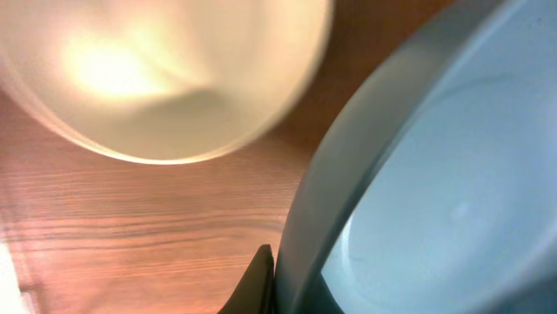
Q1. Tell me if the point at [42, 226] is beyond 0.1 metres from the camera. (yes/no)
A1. yes

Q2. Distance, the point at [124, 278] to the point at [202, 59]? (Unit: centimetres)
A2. 19.9

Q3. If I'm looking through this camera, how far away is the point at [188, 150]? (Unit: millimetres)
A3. 226

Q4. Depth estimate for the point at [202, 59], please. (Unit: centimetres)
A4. 21.3

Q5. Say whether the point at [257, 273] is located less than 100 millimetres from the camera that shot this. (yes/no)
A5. yes

